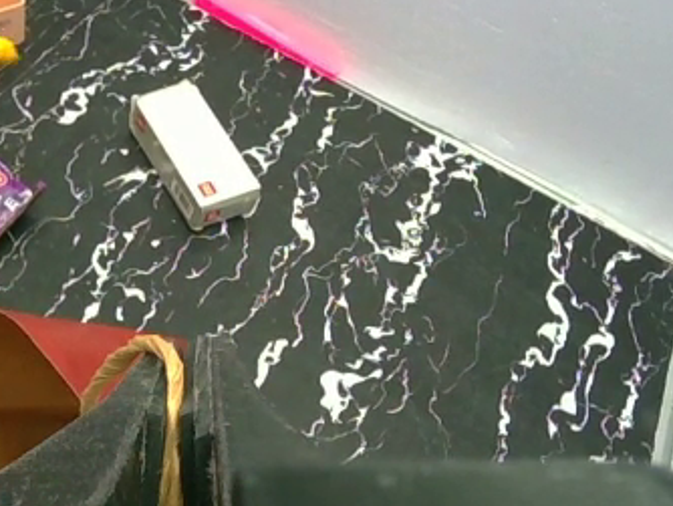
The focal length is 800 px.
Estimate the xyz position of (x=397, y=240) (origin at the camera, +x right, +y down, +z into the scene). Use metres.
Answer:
(0.049, -0.010, 0.663)

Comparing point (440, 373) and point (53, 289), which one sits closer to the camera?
point (53, 289)

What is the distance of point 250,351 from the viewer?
0.563 meters

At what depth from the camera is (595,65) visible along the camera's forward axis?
0.683 meters

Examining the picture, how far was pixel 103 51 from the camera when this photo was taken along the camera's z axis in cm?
67.7

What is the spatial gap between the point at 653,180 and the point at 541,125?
10.8cm

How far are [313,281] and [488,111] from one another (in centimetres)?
25.0

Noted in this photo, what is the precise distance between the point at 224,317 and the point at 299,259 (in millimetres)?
83

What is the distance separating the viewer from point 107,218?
585 millimetres

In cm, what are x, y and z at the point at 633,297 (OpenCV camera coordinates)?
(25.1, 3.8, 71.2)

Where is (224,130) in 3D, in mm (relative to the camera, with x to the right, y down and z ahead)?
(-96, -105, 671)

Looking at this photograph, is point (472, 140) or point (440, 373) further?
point (472, 140)

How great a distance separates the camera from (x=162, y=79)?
0.681 meters

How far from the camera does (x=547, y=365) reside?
2.107 ft

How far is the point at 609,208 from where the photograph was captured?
75.7 centimetres

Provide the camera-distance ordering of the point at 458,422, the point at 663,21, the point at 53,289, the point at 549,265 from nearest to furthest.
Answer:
1. the point at 53,289
2. the point at 458,422
3. the point at 663,21
4. the point at 549,265

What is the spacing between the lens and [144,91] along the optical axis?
66.5 cm

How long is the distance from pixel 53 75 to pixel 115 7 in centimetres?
10.9

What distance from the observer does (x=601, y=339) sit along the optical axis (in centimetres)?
67.5

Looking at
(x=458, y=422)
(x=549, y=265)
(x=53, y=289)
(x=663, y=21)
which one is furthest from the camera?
(x=549, y=265)

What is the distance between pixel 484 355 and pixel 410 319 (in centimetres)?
6.3

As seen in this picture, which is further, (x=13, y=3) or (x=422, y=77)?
(x=422, y=77)

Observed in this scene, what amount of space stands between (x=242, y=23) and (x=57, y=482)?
710mm
